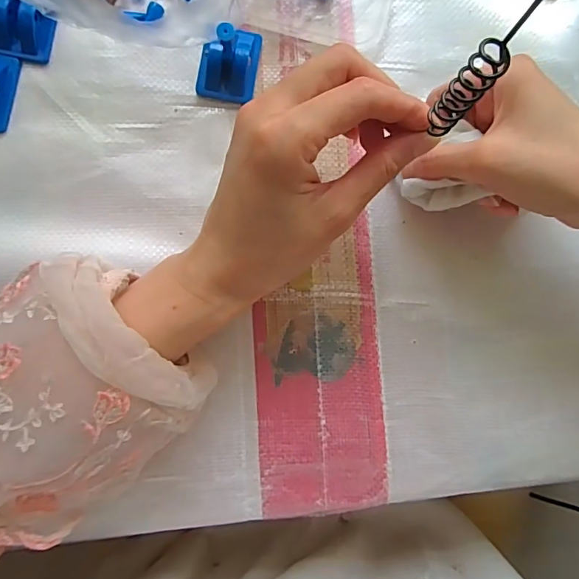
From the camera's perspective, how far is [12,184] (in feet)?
0.879

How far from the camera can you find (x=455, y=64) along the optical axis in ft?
0.925

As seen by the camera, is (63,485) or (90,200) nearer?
(63,485)

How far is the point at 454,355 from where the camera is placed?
0.291 metres

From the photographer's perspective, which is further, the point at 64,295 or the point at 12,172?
the point at 12,172

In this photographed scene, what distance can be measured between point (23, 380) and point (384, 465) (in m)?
0.197

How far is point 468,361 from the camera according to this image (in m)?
0.293

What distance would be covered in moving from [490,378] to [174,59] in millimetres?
275

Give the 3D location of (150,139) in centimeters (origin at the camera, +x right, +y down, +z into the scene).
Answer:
(-8.3, -9.1, 27.5)

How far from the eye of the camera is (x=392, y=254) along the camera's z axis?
28.6 cm

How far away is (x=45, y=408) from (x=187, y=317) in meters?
0.066

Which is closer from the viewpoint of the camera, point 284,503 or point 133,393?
point 133,393

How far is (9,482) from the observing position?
0.661 ft

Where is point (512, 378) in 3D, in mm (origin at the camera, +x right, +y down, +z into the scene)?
(141, 54, 295)

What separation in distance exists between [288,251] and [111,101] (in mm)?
154

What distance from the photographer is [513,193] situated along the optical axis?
22.4 cm

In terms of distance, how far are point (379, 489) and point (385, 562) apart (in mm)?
129

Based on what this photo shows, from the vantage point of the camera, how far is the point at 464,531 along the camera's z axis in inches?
15.77

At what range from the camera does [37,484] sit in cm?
20.3

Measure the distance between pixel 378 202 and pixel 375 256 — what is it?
3.4cm

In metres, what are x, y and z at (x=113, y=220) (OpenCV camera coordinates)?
(-0.102, -0.041, 0.272)
